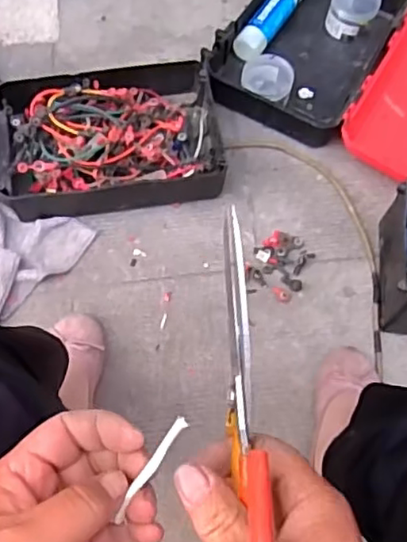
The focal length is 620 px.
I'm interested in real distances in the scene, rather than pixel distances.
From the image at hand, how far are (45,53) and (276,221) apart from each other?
20.11 inches

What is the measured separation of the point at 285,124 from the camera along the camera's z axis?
100.7 cm

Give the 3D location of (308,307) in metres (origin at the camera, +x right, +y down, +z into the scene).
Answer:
(0.152, 0.052, 0.913)

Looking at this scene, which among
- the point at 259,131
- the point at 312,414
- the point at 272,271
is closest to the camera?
the point at 312,414

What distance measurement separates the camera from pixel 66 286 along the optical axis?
2.955ft

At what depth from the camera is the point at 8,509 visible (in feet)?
0.884

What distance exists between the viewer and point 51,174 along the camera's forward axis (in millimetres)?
913

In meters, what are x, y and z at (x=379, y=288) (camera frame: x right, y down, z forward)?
(0.255, 0.026, 0.915)

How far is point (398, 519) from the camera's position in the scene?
43.7 centimetres

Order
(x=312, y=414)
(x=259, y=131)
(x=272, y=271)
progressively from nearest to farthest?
(x=312, y=414)
(x=272, y=271)
(x=259, y=131)

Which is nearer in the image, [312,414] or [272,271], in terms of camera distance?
[312,414]

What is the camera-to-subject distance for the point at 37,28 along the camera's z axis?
3.623 ft

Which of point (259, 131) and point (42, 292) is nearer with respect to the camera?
point (42, 292)

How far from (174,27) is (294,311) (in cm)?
58.2

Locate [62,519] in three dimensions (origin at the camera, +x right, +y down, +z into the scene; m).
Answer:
(-0.060, 0.105, 0.261)

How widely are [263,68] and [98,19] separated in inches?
12.54

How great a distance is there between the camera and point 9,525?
258mm

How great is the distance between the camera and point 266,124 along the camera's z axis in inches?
40.18

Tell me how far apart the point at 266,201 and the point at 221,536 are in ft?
2.470

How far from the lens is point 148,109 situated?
3.226ft

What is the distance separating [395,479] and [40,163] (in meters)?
0.661

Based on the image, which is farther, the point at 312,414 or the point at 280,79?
the point at 280,79

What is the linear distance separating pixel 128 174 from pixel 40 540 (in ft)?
2.429
